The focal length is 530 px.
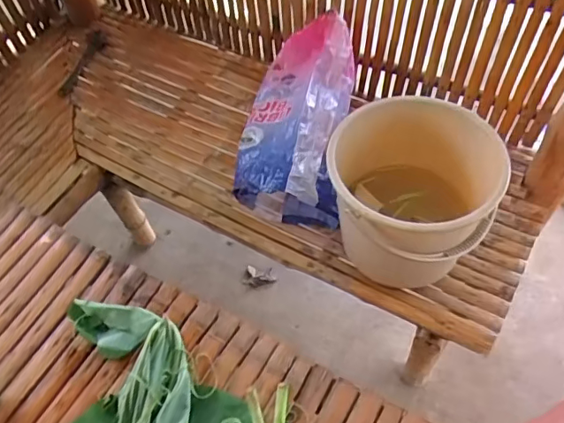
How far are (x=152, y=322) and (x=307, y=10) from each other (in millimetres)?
918

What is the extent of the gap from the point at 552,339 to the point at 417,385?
40.8cm

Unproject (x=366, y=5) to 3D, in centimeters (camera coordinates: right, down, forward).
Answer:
(19.8, -48.1, 123.5)

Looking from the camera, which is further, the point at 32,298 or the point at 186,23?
the point at 186,23

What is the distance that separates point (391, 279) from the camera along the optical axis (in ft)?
3.58

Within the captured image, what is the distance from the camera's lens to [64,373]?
0.68 metres

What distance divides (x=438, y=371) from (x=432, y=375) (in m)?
0.02

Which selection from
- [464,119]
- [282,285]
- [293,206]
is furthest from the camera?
[282,285]

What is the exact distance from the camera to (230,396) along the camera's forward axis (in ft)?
2.15

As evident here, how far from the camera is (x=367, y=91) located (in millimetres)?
1402

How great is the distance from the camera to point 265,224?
1.21 meters

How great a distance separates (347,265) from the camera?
1.14 m

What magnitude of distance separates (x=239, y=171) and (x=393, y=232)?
415 mm

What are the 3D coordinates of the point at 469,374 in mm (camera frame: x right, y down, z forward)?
(509, 442, 1429)

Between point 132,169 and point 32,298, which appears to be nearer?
point 32,298

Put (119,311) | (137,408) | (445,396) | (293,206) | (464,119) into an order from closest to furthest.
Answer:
(137,408), (119,311), (464,119), (293,206), (445,396)

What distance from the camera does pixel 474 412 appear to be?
1.41 m

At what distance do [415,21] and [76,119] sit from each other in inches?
35.62

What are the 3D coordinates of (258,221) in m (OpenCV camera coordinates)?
(-0.054, 0.023, 1.218)

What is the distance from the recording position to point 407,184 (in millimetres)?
1131

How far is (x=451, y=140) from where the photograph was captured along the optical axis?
1.04 m

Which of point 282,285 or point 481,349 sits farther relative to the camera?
point 282,285

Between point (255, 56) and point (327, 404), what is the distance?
43.22 inches
